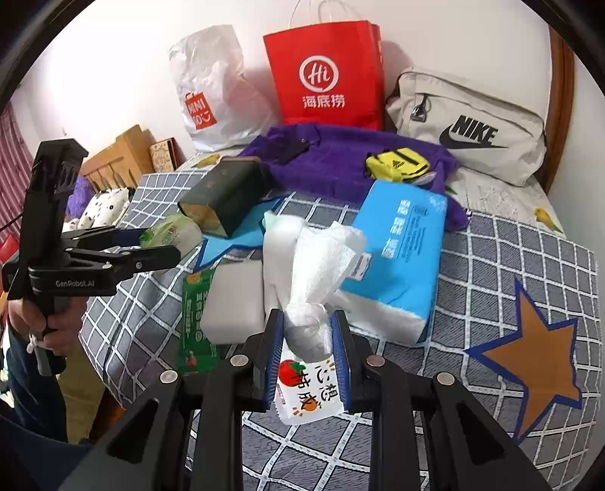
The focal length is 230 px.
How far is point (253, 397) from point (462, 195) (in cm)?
38.3

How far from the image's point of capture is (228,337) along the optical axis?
0.175 metres

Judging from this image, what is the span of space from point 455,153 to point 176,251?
0.459m

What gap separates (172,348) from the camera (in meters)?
0.209

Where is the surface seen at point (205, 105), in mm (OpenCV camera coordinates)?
(-229, -341, 406)

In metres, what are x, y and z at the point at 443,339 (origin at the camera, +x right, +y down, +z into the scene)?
(0.122, 0.074, 0.173)

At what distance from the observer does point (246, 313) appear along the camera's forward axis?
0.580 ft

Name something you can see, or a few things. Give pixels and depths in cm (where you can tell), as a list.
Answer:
- white sponge block [235,306]: 18.5 cm
- white crinkled sheet [321,257]: 12.7 cm
- green fruit packet [195,321]
- small tomato-print packet [306,389]: 16.1 cm
- blue tissue pack [401,257]: 17.3 cm

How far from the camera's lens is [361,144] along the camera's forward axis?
0.422 meters

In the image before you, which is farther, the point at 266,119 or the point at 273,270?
the point at 266,119

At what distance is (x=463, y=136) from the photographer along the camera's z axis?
0.313 m

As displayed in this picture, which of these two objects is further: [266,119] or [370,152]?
[266,119]

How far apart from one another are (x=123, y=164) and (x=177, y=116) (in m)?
0.456

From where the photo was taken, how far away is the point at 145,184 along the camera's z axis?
0.475 meters

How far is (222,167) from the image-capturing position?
322 mm

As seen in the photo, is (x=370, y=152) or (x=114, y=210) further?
(x=114, y=210)

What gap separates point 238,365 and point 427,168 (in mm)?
372

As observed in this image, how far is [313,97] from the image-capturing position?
0.415 meters
